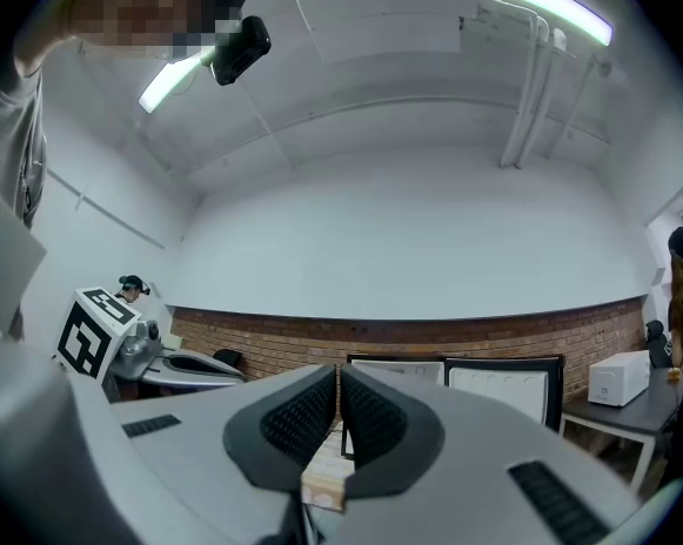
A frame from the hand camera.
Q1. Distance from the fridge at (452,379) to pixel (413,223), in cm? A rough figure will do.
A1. Around 97 centimetres.

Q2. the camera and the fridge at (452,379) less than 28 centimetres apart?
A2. no

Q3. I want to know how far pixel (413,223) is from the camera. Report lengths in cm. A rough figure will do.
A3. I'd say 116 centimetres.

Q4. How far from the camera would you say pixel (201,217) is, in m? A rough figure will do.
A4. Approximately 1.96 metres.

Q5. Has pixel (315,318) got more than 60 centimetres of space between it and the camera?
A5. yes

